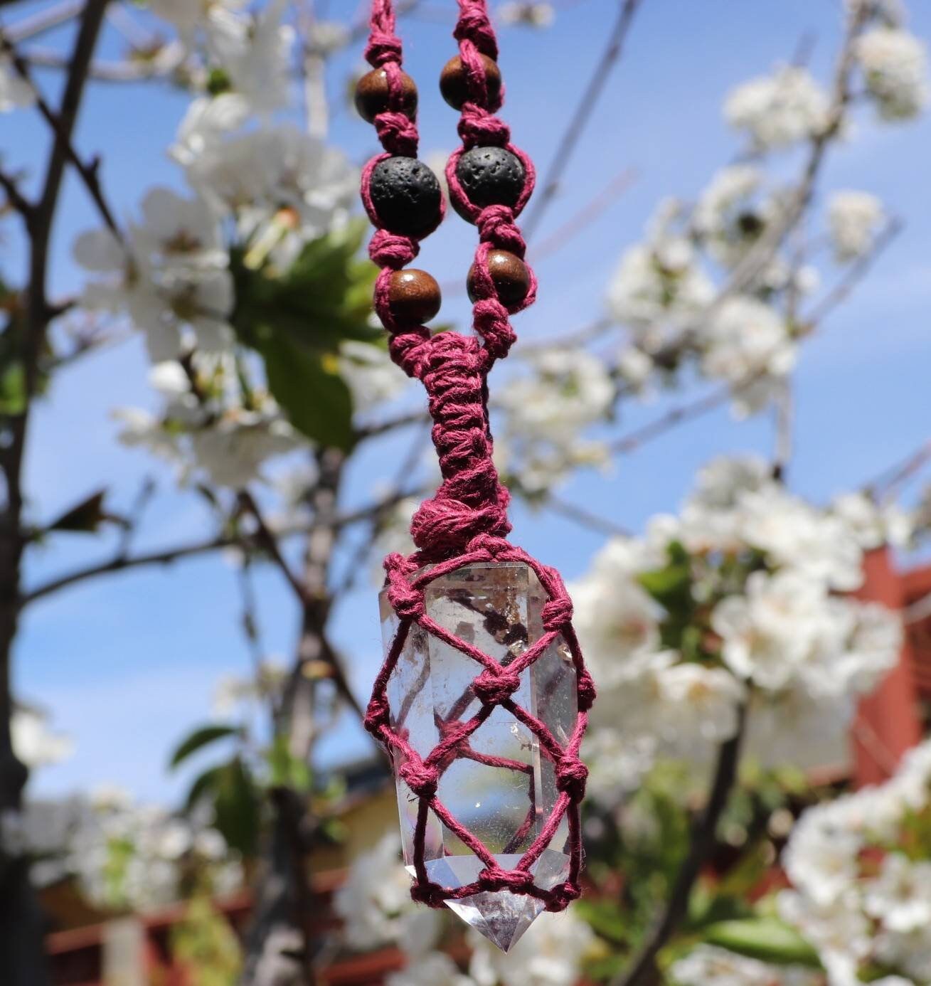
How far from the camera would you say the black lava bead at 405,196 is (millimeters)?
Somewhere near 208 millimeters.
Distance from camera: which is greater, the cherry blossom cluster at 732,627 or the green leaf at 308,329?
The cherry blossom cluster, by depth.
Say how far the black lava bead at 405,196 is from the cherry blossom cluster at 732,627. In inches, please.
Best guess: 8.1 inches.
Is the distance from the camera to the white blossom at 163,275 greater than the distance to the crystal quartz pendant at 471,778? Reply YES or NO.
YES.
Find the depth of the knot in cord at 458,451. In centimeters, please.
Somewhere near 20.3 centimeters.
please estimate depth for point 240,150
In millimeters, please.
Roughly 328 millimeters.
